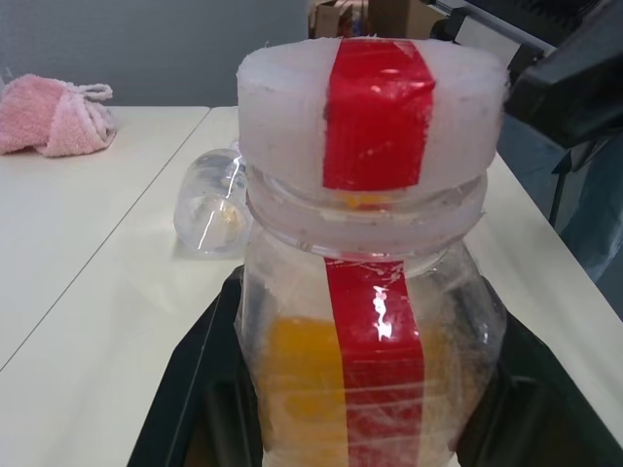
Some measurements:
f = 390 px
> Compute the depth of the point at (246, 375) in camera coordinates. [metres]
0.061 m
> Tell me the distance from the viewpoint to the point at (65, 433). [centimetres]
19.7 cm
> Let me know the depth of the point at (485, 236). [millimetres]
329 mm
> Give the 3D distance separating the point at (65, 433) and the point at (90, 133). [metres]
0.378 m
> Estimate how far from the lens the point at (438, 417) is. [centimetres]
6.2 cm
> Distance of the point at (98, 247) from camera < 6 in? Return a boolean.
False
